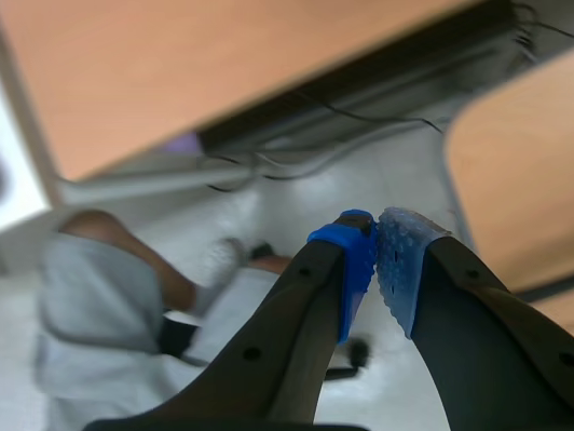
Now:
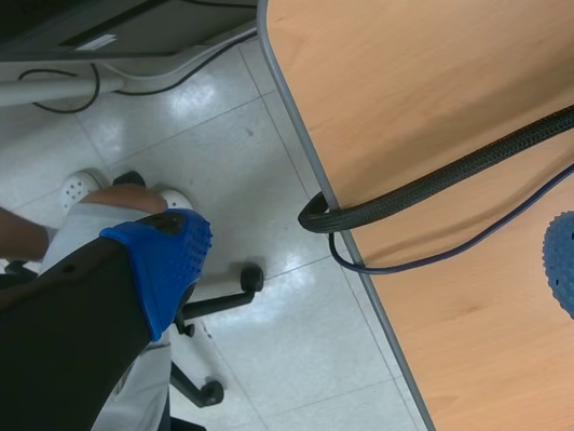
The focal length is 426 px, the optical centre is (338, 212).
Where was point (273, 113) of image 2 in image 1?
[394, 202]
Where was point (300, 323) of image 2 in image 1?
[400, 407]
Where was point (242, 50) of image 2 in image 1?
[375, 147]
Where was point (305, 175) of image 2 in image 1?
hidden
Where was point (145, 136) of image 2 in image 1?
[280, 214]
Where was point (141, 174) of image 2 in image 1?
[272, 245]
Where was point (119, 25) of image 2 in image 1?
[297, 132]
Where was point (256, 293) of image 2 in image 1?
[360, 368]
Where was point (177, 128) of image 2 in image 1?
[308, 208]
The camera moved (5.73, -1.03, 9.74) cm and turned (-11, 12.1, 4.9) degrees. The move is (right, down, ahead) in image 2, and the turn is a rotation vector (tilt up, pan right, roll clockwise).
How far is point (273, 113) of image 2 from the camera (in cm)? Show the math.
In image 1: (394, 202)
Lens distortion: small
With the camera's turn undone = (394, 202) rotated by (11, -12.1, -4.9) degrees = (299, 118)
Shift in x = 299 - 273 = 26 px
Pixels from centre = 299 - 338 = -39 px
Depth = (focal length * move right - pixels from centre * move ahead) / shift = (426 * 5.73 - (-39) * 9.74) / 26 = (2440.98 - (-379.86)) / 26 = 2820.84 / 26 = 108.5 cm
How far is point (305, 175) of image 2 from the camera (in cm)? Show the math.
In image 1: hidden, so can't triangulate
Estimated depth ≈ 112.2 cm
